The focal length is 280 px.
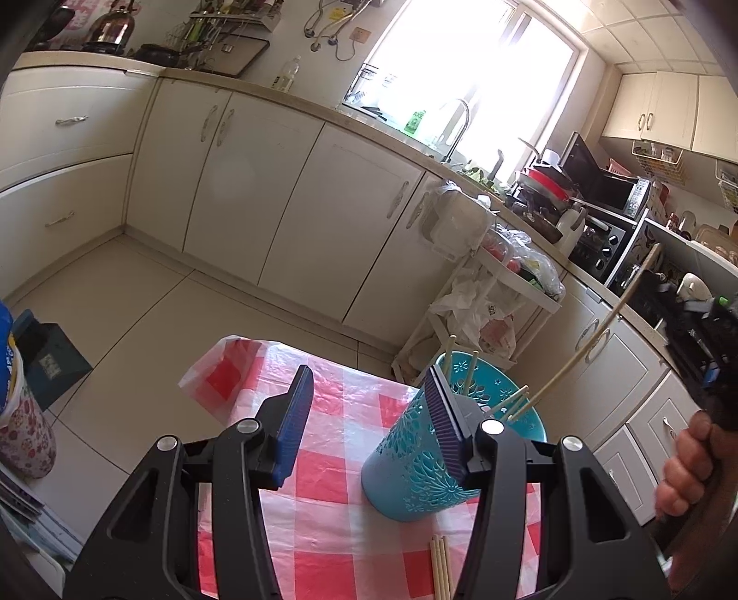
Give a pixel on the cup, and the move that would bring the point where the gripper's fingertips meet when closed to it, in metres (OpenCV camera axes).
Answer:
(411, 462), offset (0.037, 0.099, 0.075)

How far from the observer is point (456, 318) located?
0.86 metres

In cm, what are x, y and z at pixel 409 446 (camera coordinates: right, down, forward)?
(3.5, 12.0, 21.0)

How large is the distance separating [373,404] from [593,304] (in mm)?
968

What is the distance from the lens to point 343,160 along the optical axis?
85.5cm

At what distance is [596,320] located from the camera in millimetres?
790

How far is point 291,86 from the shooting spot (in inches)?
43.25

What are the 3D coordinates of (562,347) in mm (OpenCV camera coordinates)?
(761, 184, 910)

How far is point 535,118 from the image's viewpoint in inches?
48.65

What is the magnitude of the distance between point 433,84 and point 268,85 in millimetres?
867

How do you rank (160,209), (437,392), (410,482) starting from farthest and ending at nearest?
(160,209), (410,482), (437,392)

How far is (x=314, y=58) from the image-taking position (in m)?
1.04

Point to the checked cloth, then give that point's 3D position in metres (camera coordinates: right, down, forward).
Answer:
(332, 503), at (-0.034, 0.199, 0.225)

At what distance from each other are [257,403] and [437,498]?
8.20 inches

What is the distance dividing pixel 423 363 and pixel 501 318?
34.5 cm

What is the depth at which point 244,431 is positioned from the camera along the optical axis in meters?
0.07

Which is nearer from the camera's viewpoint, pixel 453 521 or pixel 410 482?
pixel 410 482

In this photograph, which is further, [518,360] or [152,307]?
[518,360]

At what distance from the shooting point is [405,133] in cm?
127.7
